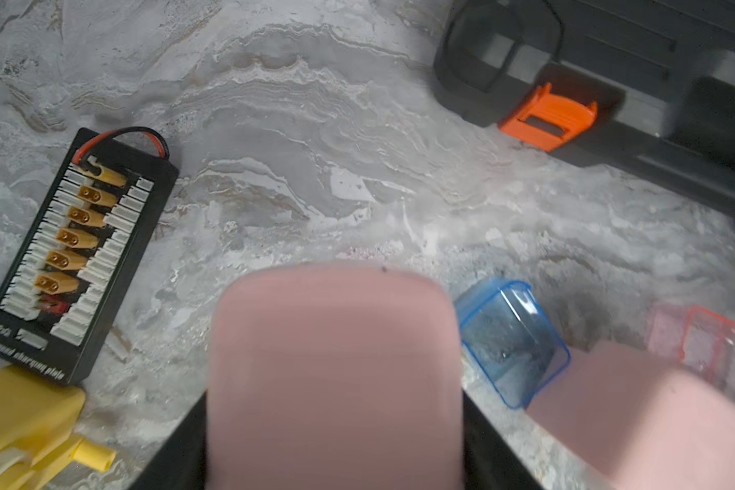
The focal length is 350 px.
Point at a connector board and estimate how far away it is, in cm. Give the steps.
Position in the image: (56, 305)
Edge pixels: (28, 232), (130, 280)
Size in the image = sqrt((130 - 28)^2 + (280 - 232)^2) = 113 px
Physical size ≈ 7.1 cm
Depth = focal length * physical size / size in the image = 350 * 7.1 / 113 = 22.0 cm
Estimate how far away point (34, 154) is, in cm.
25.0
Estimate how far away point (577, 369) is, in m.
0.205
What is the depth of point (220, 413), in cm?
6.1
